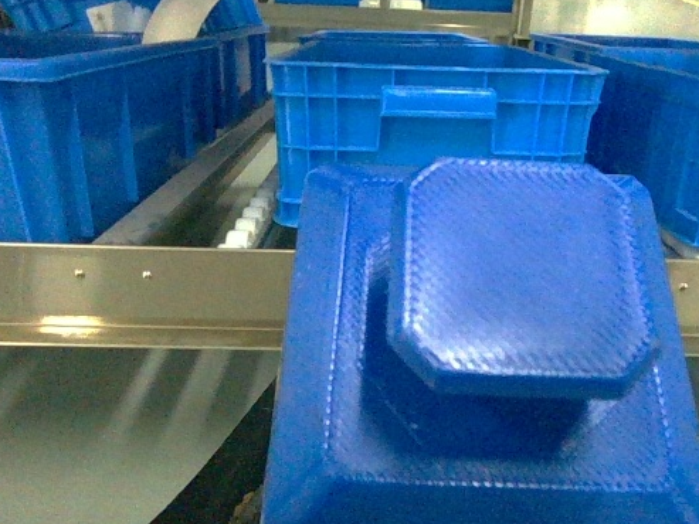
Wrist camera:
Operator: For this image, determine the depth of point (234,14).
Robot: The camera is separated from point (234,14) by 108.2 cm.
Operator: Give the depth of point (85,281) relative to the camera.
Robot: The picture puts point (85,281) at a depth of 51.5 cm.
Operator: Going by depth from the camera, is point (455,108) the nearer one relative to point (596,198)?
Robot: No
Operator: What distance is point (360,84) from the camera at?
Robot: In camera coordinates, point (360,84) has a depth of 51.6 cm.
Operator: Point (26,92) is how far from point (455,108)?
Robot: Point (455,108) and point (26,92) are 35.0 cm apart.
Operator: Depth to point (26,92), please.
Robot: In this image, the depth of point (26,92) is roughly 46.3 cm.
